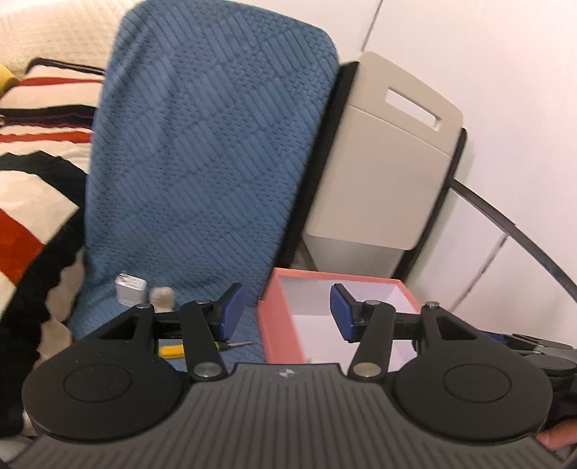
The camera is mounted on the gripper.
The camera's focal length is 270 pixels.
Relative to the camera, the point at (413, 113) sits at a depth of 45.3 cm.
Relative to the camera, the point at (491, 156) sits at a depth of 51.3 cm.
Relative to the camera, the point at (394, 121) sits at a depth of 43.2 cm.
Relative to the camera, the point at (137, 120) sits at a depth of 34.4 cm.
